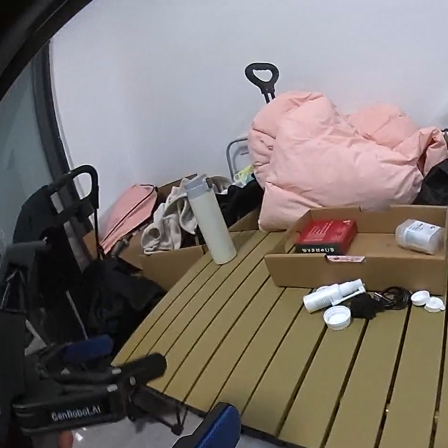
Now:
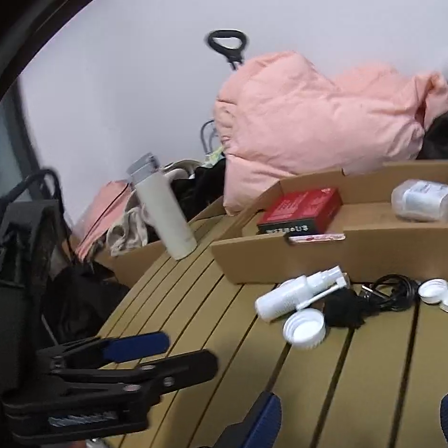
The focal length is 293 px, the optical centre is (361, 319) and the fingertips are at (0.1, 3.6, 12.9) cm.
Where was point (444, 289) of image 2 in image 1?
[427, 297]
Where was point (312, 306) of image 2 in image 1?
[342, 304]
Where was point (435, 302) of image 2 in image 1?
[421, 304]
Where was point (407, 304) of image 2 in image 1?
[403, 305]
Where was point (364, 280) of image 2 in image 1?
[376, 289]
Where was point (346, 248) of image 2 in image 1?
[364, 267]
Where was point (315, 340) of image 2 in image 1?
[344, 325]
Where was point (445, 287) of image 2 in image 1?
[428, 296]
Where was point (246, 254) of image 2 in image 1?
[293, 266]
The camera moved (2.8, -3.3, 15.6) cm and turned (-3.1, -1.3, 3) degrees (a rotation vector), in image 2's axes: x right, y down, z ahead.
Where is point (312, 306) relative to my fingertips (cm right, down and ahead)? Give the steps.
Match in image 1: (342, 304)
Lens distortion: small
With the camera's turn undone = (342, 304) rotated by (3.1, 1.3, -3) degrees = (347, 289)
Shift in x = 347 - 312 = 35 px
Pixels from centre = 347 - 361 = -14 px
Depth = (focal length * move right - pixels from centre * move ahead) / shift = (293 * 2.8 - (-14) * 15.6) / 35 = (820.4 - (-218.4)) / 35 = 1038.8 / 35 = 29.7 cm
Right of the camera = (x - centre x) * depth / focal length = (312 - 361) * 29.7 / 293 = -5.0 cm
Down from the camera = (y - centre y) * depth / focal length = (306 - 319) * 29.7 / 293 = -1.3 cm
Offset = (right, down, depth) - fingertips = (-5.0, -1.3, 29.7) - (0.1, 3.6, 12.9) = (-5.1, -4.9, 16.8) cm
Would closing now pinch that exact spot? no
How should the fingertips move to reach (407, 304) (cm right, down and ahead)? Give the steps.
Match in image 1: (403, 305)
Lens distortion: small
With the camera's turn undone = (403, 305) rotated by (3.1, 1.3, -3) degrees = (409, 287)
Shift in y = 287 - 304 = -17 px
Pixels from centre = 287 - 319 = -32 px
Depth = (focal length * move down - pixels from centre * move ahead) / shift = (293 * (-3.3) - (-32) * 15.6) / (-17) = (-966.9 - (-499.2)) / (-17) = -467.7 / (-17) = 27.5 cm
Right of the camera = (x - centre x) * depth / focal length = (407 - 361) * 27.5 / 293 = 4.3 cm
Down from the camera = (y - centre y) * depth / focal length = (304 - 319) * 27.5 / 293 = -1.4 cm
Offset = (right, down, depth) - fingertips = (4.3, -1.4, 27.5) - (0.1, 3.6, 12.9) = (4.2, -5.0, 14.6) cm
Would closing now pinch that exact spot? no
